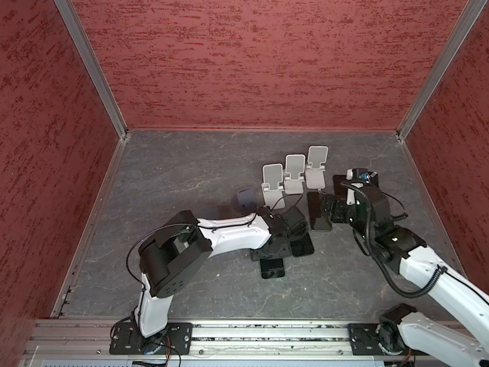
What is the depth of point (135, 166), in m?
1.124
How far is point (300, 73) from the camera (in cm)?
104.5
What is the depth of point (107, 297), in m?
0.826
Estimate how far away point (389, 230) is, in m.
0.629
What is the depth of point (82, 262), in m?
0.903
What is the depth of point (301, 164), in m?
1.012
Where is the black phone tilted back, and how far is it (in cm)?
(308, 247), 90.4 cm
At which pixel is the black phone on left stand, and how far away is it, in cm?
(312, 213), 98.0 cm
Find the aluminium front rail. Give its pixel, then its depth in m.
(61, 338), 0.766 m
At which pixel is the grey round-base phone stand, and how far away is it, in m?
(245, 198), 0.955 m
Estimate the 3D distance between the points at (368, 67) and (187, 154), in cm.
73.6
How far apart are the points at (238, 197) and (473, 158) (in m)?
0.725
